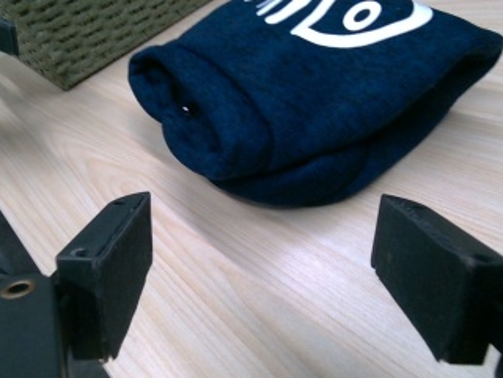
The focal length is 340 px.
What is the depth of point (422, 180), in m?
0.172
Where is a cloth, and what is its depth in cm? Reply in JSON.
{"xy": [321, 95], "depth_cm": 16.8}
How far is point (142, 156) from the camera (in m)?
0.249
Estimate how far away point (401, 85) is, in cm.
15.4
